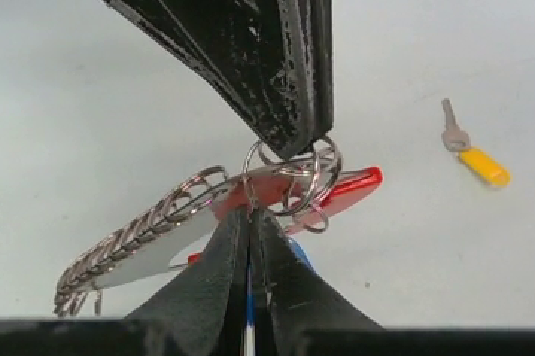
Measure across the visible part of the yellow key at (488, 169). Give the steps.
Physical span ≈ 4.4 cm
Edge pixels: (463, 150), (507, 183)
Span in the image = √((507 - 463)² + (183 - 150)²) = 55 px
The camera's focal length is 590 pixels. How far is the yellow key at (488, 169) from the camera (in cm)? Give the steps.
Distance from the camera = focal length · physical span / span in the image = 590 · 4.4 / 55 = 47.2 cm
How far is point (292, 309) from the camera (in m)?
0.08
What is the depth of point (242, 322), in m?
0.09
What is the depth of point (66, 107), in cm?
41.7
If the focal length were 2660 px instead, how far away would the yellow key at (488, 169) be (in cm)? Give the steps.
Distance from the camera = focal length · physical span / span in the image = 2660 · 4.4 / 55 = 212.8 cm
